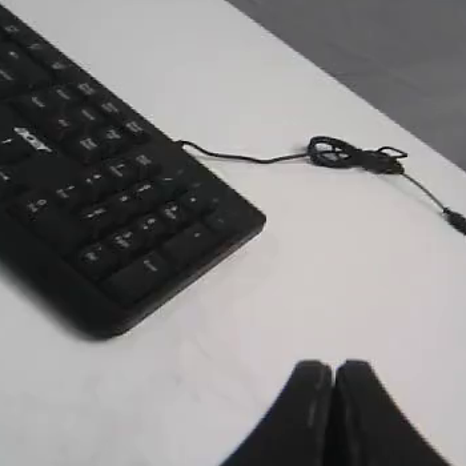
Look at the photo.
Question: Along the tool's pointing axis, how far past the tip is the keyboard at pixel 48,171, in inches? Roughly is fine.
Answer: 9 in more.

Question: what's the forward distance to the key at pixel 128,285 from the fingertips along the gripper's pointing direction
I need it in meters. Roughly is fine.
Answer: I'd say 0.19 m.

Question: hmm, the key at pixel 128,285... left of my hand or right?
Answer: Pretty sure it's left.

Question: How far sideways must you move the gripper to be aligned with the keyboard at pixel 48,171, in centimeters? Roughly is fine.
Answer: Around 14 cm to the left.

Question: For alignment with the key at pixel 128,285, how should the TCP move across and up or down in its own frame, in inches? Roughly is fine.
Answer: The gripper should go 4 in to the left and 2 in down.

